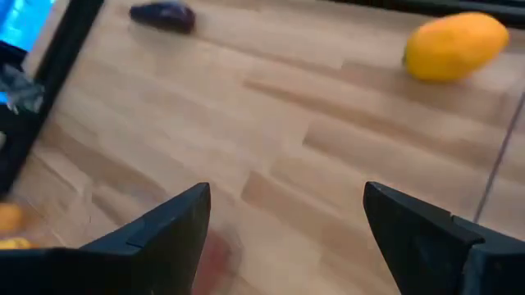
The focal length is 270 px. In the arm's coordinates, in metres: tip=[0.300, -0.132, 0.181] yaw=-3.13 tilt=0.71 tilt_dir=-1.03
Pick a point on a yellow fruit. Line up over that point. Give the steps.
Yellow fruit: pixel (460, 40)
Going straight down, the gripper lands at: (350, 206)
Offset right in the picture ~ 0.106 m
Offset up in the picture ~ 0.134 m
Picture right, in the arm's axes = (cos(yaw), sin(yaw)) = (cos(-3.13), sin(-3.13)) = (-1.000, -0.012)
Picture up, in the arm's axes = (-sin(yaw), cos(yaw)) = (0.012, -1.000)
Move = offset right * picture right + offset up * picture up = 0.106 * (-1.000, -0.012) + 0.134 * (0.012, -1.000) = (-0.104, -0.135) m
Target = tip + move = (0.300, -0.132) + (-0.104, -0.135) = (0.196, -0.267) m
Length of the move = sqrt((-0.104)**2 + (-0.135)**2) = 0.170 m
Lined up before the move (within 0.02 m)? 0.170 >= 0.02, so no
